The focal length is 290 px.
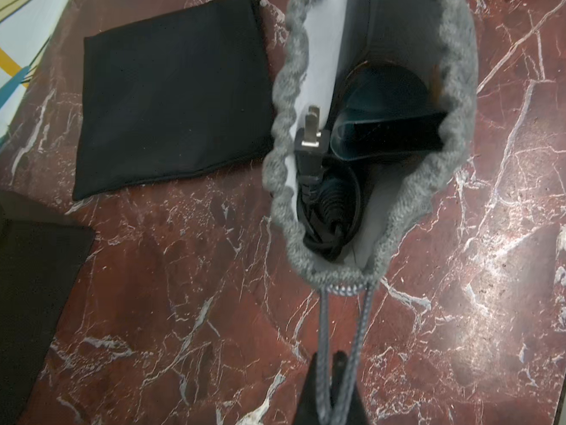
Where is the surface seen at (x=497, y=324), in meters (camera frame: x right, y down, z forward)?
(0.199, 0.097, 0.240)

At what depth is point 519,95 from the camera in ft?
0.83

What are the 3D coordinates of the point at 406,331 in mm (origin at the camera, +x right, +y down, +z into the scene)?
(120, 107, 265)

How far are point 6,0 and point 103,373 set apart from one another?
0.47 m

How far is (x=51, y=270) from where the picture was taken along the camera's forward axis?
0.35 meters

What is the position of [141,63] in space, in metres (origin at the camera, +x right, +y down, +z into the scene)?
(-0.173, -0.176, 0.388)

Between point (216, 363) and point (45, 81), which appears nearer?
point (216, 363)

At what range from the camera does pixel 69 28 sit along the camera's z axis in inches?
17.75

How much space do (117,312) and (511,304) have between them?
415 millimetres

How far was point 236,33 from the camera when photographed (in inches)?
13.84

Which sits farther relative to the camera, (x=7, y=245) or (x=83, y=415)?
(x=83, y=415)

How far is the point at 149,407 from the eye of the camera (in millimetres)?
340

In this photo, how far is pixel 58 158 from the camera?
1.393 ft

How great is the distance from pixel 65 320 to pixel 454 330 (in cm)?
43.1

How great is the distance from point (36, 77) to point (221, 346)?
0.43 metres

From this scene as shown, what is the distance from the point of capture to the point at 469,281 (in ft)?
0.82

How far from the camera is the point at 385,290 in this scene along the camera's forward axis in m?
0.28

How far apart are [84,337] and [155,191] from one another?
0.570 feet

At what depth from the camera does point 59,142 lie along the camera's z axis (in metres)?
0.43

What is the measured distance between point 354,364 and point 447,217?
231 millimetres

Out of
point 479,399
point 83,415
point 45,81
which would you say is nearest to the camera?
point 479,399

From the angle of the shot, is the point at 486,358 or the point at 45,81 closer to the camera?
the point at 486,358

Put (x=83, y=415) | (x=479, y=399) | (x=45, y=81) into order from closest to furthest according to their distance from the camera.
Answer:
(x=479, y=399)
(x=83, y=415)
(x=45, y=81)
